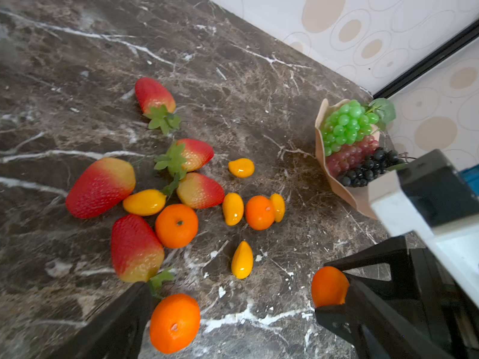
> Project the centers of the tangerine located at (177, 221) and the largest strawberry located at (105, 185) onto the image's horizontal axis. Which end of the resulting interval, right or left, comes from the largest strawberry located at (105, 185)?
left
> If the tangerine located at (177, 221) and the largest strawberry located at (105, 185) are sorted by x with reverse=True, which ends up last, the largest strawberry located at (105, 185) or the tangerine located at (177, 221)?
the largest strawberry
